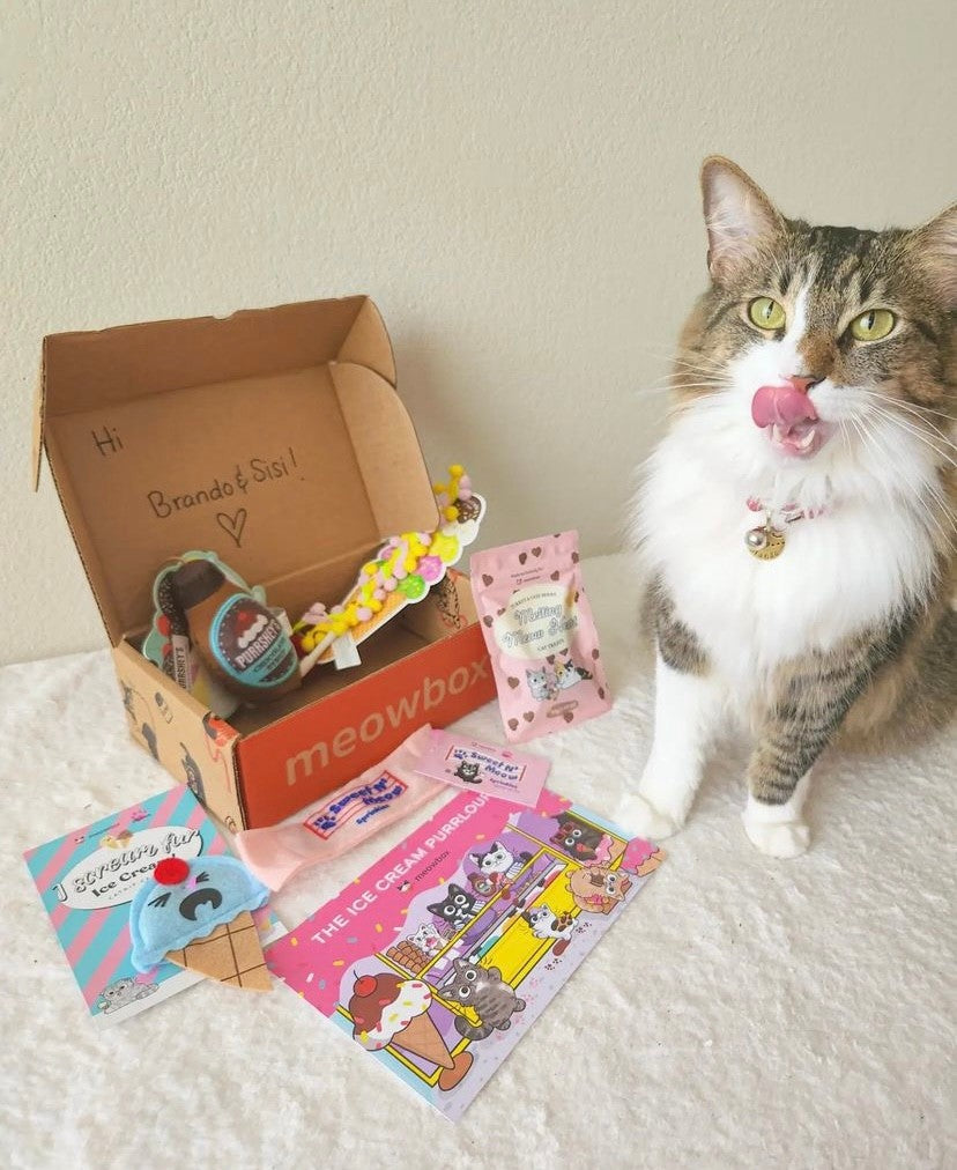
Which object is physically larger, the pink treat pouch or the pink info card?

the pink treat pouch

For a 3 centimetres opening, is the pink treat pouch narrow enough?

no

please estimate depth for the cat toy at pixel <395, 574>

69.6 centimetres

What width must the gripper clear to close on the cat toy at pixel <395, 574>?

4.2 centimetres

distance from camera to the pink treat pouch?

66.0 centimetres

